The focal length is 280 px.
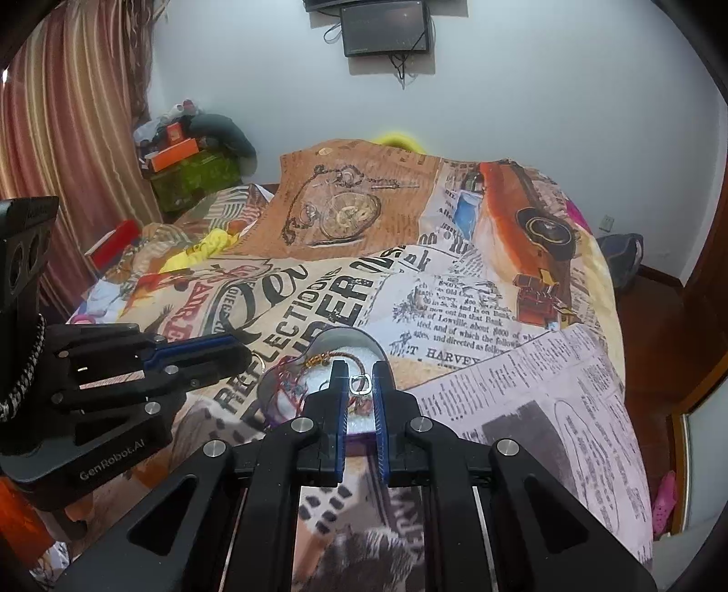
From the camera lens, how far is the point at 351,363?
8.15 inches

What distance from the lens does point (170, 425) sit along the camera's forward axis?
86 millimetres

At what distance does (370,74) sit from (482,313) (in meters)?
1.33

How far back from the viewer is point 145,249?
30.45 inches

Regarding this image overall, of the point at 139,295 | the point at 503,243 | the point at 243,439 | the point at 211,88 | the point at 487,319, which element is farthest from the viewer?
the point at 211,88

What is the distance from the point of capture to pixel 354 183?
581 mm

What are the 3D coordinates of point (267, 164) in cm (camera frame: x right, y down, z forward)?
(-54.2, -84.8, 154.4)

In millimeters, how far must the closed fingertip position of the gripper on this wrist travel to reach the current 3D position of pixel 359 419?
54

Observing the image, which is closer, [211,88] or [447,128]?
[447,128]

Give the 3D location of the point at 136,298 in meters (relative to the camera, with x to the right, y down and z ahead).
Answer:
(-0.335, -0.004, 0.338)

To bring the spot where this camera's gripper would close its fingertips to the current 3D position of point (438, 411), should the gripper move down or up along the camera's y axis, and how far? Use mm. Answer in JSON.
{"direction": "down", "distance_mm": 45}

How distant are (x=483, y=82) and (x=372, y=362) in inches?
52.56

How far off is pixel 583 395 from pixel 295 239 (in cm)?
53.1

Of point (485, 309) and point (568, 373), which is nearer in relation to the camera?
point (568, 373)

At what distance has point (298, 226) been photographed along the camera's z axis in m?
0.56

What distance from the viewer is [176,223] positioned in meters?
1.02

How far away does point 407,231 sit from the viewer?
0.46m

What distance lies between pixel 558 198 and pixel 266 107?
1.52m

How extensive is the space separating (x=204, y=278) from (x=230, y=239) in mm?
341

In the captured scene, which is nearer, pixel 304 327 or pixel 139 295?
pixel 304 327

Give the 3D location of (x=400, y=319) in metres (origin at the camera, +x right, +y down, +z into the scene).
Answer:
(0.043, 0.017, 0.265)

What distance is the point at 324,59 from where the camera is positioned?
1006mm

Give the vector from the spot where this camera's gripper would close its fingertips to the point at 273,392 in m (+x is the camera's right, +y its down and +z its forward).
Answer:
(-0.061, 0.030, 0.063)

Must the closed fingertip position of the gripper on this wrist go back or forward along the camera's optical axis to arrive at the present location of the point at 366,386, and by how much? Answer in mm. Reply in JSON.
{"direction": "forward", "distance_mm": 58}

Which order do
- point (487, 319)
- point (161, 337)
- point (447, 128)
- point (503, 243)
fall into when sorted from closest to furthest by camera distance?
1. point (161, 337)
2. point (487, 319)
3. point (503, 243)
4. point (447, 128)

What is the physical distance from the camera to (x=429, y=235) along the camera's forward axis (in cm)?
43.5

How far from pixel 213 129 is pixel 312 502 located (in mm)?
1703
